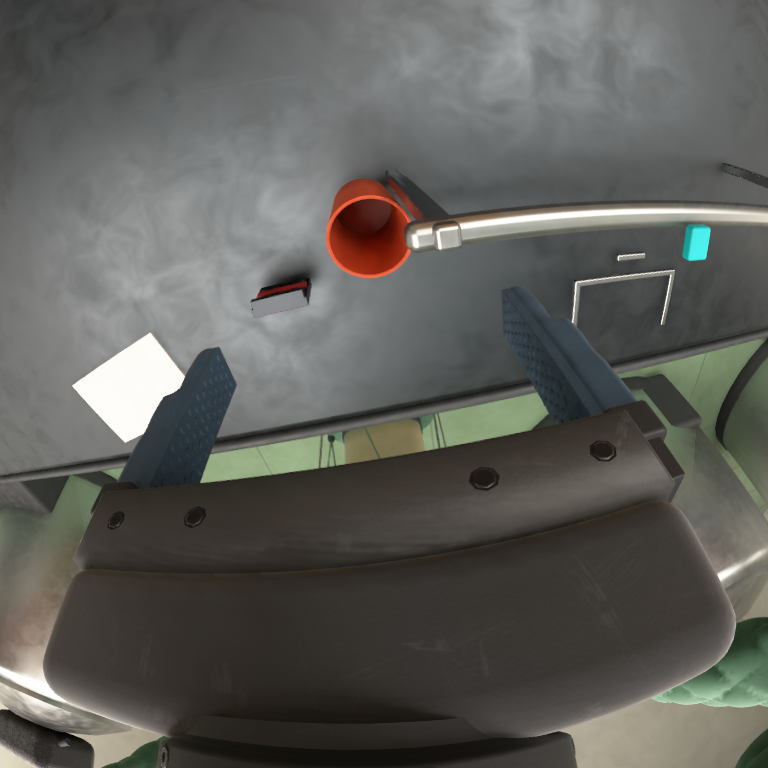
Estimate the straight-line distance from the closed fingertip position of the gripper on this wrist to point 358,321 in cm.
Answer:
32.5

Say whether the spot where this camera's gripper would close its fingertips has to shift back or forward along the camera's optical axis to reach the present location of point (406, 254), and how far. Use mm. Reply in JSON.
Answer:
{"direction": "forward", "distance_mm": 152}

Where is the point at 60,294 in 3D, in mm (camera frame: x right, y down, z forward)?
(-423, -117, 392)

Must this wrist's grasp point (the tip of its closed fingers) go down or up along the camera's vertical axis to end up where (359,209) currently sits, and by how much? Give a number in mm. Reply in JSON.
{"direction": "up", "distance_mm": 161}

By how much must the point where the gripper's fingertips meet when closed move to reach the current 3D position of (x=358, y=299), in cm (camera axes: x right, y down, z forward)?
(-2.0, -8.0, 30.2)

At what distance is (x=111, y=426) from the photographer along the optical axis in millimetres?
527

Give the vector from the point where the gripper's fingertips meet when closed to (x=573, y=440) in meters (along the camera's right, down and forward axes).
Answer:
(0.041, 0.027, -0.090)

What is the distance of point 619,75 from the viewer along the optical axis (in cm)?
29.8

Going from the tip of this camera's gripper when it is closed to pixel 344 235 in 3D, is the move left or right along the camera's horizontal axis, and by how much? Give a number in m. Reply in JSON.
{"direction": "left", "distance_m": 0.029}

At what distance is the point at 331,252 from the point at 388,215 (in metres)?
0.125

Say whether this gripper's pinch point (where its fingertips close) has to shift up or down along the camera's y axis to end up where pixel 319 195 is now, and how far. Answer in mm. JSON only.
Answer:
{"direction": "up", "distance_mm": 176}

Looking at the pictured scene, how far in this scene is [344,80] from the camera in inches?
12.01

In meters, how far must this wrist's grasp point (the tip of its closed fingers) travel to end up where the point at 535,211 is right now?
0.114

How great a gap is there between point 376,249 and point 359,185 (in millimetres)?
62

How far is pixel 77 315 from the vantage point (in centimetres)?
41.4

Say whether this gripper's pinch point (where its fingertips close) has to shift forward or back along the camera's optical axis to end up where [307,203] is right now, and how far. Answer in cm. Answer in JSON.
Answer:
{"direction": "forward", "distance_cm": 22.8}

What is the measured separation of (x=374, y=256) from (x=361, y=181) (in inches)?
3.15

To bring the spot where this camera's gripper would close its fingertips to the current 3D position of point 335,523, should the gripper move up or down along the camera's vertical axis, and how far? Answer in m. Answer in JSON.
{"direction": "down", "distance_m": 0.039}

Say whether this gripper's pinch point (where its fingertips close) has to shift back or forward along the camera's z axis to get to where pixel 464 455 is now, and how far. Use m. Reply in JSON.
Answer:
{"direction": "back", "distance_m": 0.087}

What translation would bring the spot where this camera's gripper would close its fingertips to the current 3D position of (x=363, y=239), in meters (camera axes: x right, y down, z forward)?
(-0.011, -0.128, 0.233)
